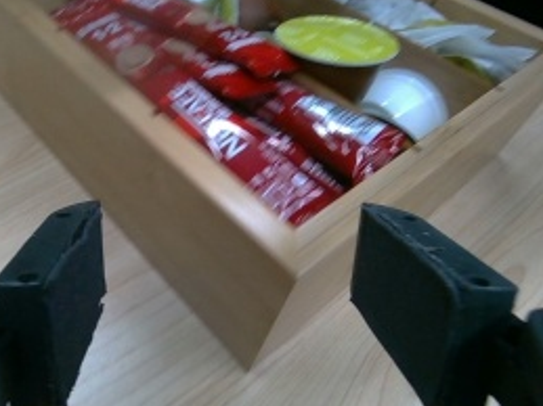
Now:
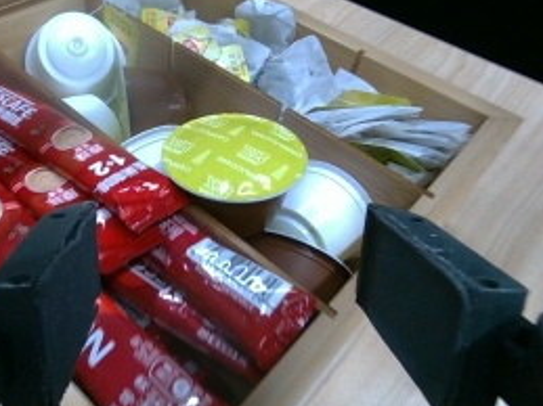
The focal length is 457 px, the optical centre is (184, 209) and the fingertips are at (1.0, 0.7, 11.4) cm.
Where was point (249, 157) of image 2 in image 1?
[350, 40]
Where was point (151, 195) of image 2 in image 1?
[271, 57]
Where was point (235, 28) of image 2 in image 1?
out of view
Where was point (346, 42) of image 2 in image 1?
out of view
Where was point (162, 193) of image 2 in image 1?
[279, 57]
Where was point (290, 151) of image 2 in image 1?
[384, 39]
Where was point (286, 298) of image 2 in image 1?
[379, 134]
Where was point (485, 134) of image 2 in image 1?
out of view
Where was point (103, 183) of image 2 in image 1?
[232, 44]
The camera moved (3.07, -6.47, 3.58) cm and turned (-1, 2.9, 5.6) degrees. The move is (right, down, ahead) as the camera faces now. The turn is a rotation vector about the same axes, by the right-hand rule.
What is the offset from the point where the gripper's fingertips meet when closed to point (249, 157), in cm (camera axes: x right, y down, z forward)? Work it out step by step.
Same point in image 1: (350, 40)
Lens distortion: small
With the camera's turn undone = (350, 40) rotated by (1, -2.9, -5.6) degrees = (308, 19)
Shift in y = 19 − 157 = -138 px
Pixels from centre = 19 − 209 = -190 px
Depth = (focal length × move down − pixels from centre × move ahead) ÷ shift = (457 × (-6.47) − (-190) × 3.58) ÷ (-138) = (-2956.79 − (-680.2)) ÷ (-138) = -2276.59 ÷ (-138) = 16.5 cm
Right of the camera = (x − centre x) × depth ÷ focal length = (249 − 184) × 16.5 ÷ 457 = 2.3 cm
Down from the camera = (y − centre y) × depth ÷ focal length = (157 − 209) × 16.5 ÷ 457 = -1.9 cm
Offset = (right, down, depth) − fingertips = (2.3, -1.9, 16.5) − (1.0, 0.7, 11.4) = (1.3, -2.6, 5.1) cm
Between the fingers? no
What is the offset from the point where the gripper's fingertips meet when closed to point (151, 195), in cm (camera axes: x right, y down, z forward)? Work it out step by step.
Same point in image 1: (271, 57)
Lens distortion: small
With the camera's turn undone = (271, 57) rotated by (1, -2.9, -5.6) degrees = (232, 43)
Shift in y = 43 − 195 = -152 px
Pixels from centre = 43 − 209 = -166 px
Depth = (focal length × move down − pixels from centre × move ahead) ÷ shift = (457 × (-6.47) − (-166) × 3.58) ÷ (-152) = (-2956.79 − (-594.28)) ÷ (-152) = -2362.51 ÷ (-152) = 15.5 cm
Right of the camera = (x − centre x) × depth ÷ focal length = (151 − 184) × 15.5 ÷ 457 = -1.1 cm
Down from the camera = (y − centre y) × depth ÷ focal length = (195 − 209) × 15.5 ÷ 457 = -0.5 cm
Offset = (right, down, depth) − fingertips = (-1.1, -0.5, 15.5) − (1.0, 0.7, 11.4) = (-2.1, -1.2, 4.1) cm
Between the fingers? no
